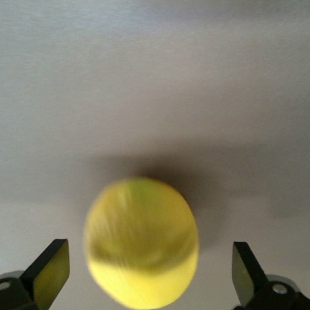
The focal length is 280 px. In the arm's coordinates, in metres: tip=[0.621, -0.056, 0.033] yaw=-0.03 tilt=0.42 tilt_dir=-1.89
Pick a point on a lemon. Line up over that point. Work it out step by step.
Lemon: pixel (141, 252)
Spot straight below the gripper: (151, 255)
Error right in the picture ≈ 0.001 m
Error up in the picture ≈ 0.028 m
Picture right, in the arm's axes = (cos(yaw), sin(yaw)) = (cos(-0.03), sin(-0.03)) = (1.000, -0.030)
Picture up, in the arm's axes = (-sin(yaw), cos(yaw)) = (0.030, 1.000)
Move = error right × picture right + error up × picture up = 0.001 × (1.000, -0.030) + 0.028 × (0.030, 1.000) = (0.002, 0.028) m
New position = tip + move = (0.621, -0.056) + (0.002, 0.028) = (0.623, -0.028) m
Distance to move = √(0.002² + 0.028²) = 0.028 m
Lined up already (within 0.02 m)? 0.028 ≥ 0.02, so no
